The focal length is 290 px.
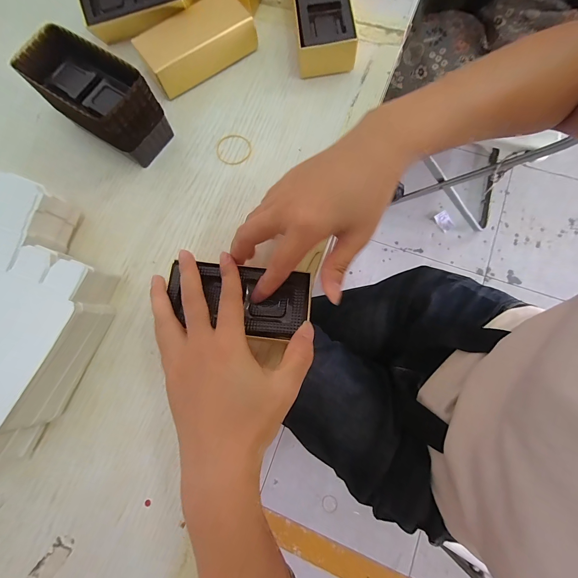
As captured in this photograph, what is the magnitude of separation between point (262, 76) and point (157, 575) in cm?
45.3

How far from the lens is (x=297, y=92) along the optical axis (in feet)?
0.992

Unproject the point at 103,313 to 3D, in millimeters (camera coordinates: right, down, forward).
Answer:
(-158, 21, 248)

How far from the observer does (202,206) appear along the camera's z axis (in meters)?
0.280

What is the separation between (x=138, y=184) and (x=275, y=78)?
0.599 feet

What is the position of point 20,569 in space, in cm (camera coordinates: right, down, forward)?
(-20.4, 21.4, 22.1)

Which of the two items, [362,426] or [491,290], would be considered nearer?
[362,426]

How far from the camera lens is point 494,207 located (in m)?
1.017

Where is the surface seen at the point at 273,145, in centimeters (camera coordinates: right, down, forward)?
(-1.5, -14.4, 29.1)

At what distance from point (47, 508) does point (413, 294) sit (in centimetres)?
44.2

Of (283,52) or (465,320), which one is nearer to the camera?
(283,52)

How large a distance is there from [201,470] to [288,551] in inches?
34.82

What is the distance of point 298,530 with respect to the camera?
0.830 meters

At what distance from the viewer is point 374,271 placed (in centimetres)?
101.1

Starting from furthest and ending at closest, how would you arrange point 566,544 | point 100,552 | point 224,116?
point 224,116 > point 100,552 > point 566,544

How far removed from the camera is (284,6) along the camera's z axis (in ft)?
1.086

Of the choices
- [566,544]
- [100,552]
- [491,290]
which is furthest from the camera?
[491,290]

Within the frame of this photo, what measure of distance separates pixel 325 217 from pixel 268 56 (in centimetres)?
25.1

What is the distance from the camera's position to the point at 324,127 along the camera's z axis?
28.8 centimetres

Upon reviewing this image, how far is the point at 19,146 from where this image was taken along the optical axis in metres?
0.317

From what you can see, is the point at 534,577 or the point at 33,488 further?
the point at 33,488

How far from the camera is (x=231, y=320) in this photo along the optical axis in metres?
0.207

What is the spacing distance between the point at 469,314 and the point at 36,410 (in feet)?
1.463
